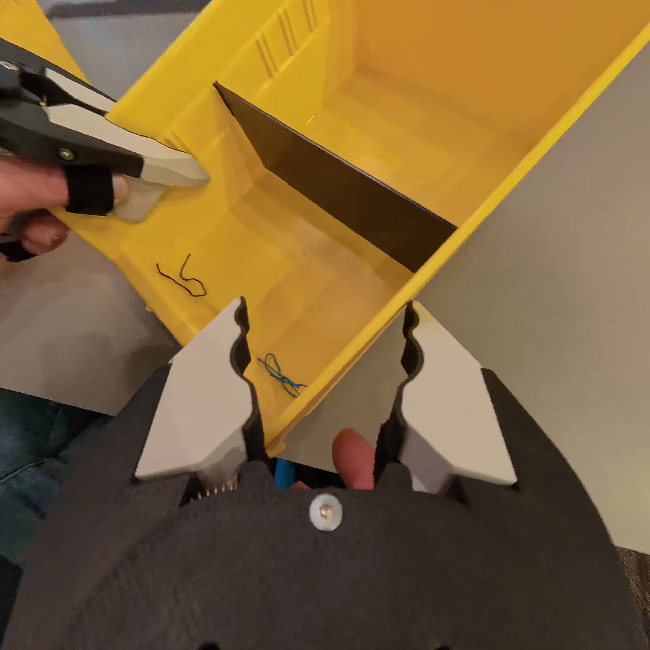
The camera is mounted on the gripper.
distance from the black divider located at column 337, row 182 to the yellow bin located at column 316, row 299 is roughly 0.08 m
Between the grey tabletop located at column 562, row 281 and the black divider located at column 337, row 182, the one that comes first in depth is the black divider.
Of the spot at pixel column 468, row 278 and the spot at pixel column 15, row 128, the more distant from the viewpoint is the spot at pixel column 468, row 278.
